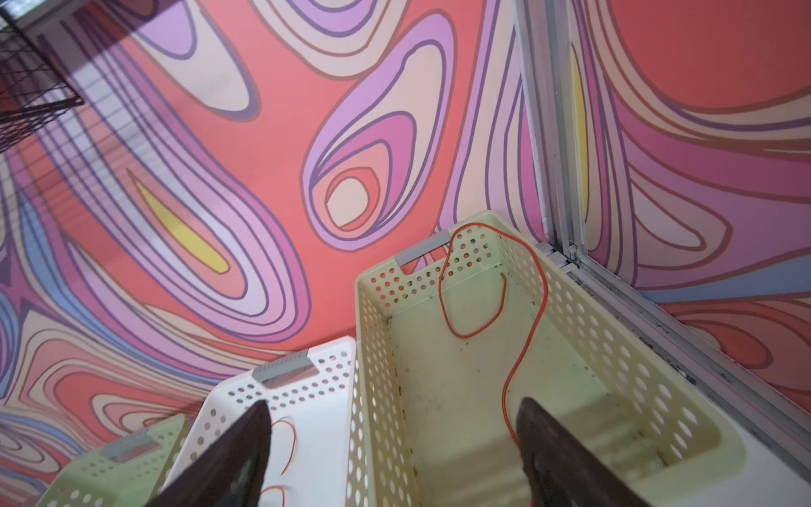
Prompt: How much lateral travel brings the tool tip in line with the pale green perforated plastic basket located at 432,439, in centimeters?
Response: Probably 4.5 centimeters to the right.

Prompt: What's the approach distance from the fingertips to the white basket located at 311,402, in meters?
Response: 0.184 meters along the approach axis.

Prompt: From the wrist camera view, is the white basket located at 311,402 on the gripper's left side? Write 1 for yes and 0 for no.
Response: 1

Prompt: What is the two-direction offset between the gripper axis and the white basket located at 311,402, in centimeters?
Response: The gripper should go 9.7 centimeters to the left and 23.8 centimeters down.

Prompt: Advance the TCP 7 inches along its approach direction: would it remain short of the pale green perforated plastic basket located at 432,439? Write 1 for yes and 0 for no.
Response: 0

